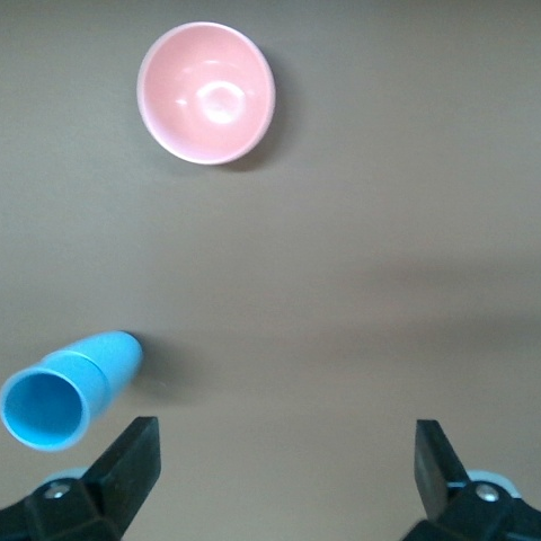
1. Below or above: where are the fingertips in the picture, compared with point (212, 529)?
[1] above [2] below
[1]
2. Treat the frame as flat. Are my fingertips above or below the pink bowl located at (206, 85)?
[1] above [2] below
[2]
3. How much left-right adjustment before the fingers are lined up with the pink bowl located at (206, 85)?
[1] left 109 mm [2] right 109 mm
[1]
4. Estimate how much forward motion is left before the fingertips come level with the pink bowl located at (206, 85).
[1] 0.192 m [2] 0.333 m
[2]
